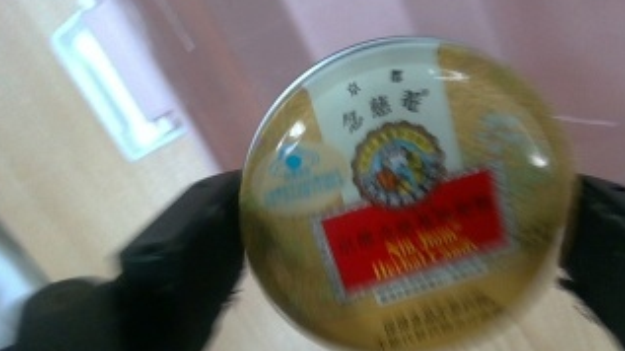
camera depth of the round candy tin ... 8.3 centimeters
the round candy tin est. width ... 6.4 centimeters
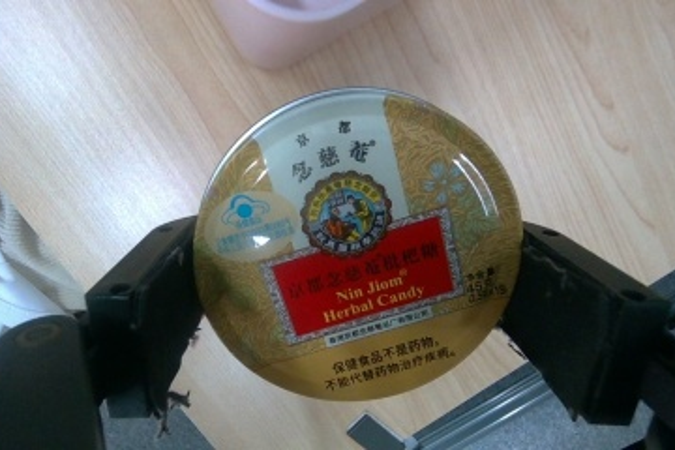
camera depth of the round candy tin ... 8.1 centimeters
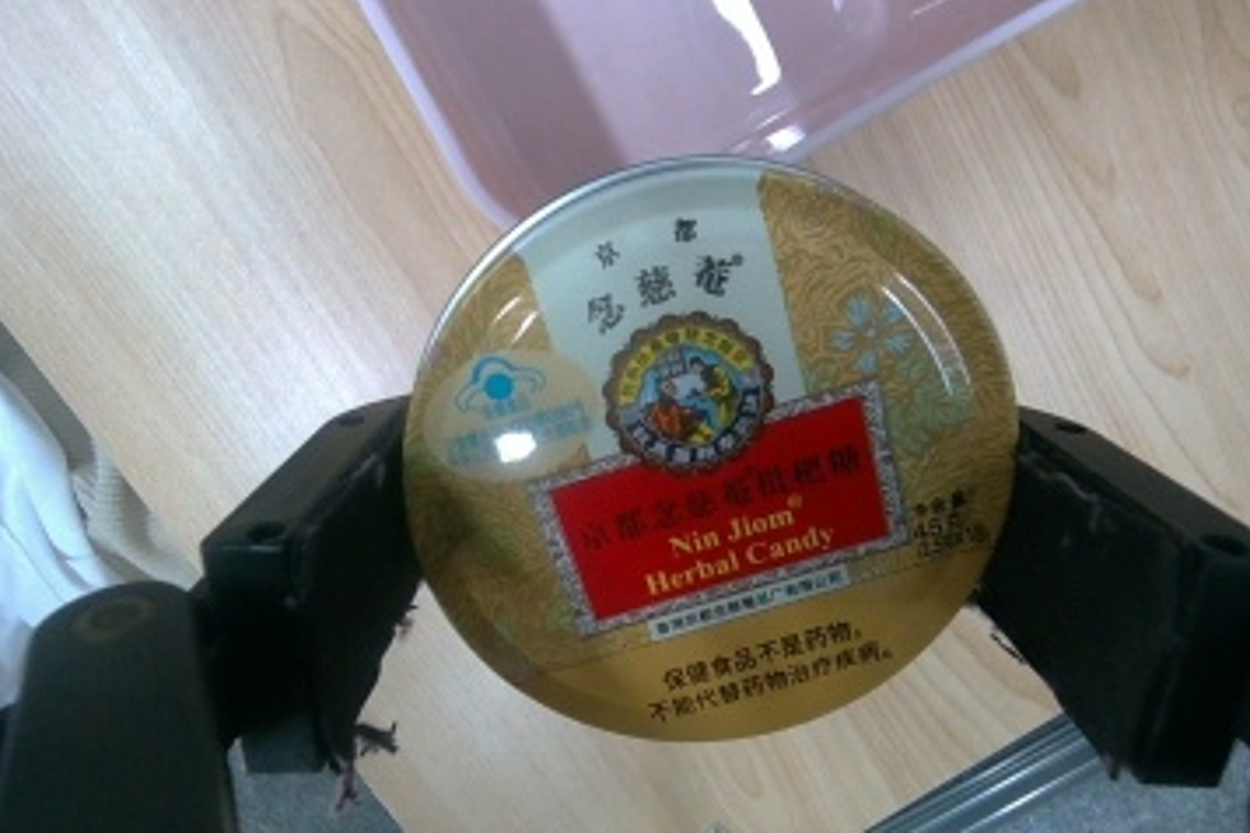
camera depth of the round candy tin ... 8.0 centimeters
